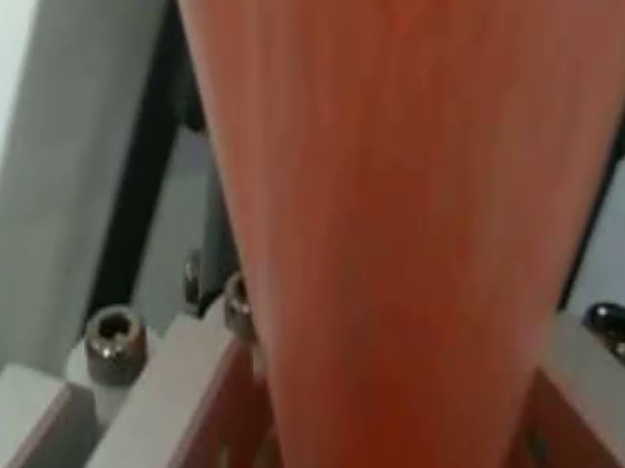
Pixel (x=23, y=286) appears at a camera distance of 78.8 cm.
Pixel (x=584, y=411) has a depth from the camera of 8.0 cm.
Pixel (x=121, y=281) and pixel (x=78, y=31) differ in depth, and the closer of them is pixel (x=78, y=31).
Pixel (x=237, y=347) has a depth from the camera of 9.1 cm.
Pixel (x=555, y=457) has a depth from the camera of 8.6 cm.
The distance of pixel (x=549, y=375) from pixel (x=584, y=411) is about 0.6 cm.
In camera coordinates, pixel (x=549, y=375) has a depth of 8.5 cm.
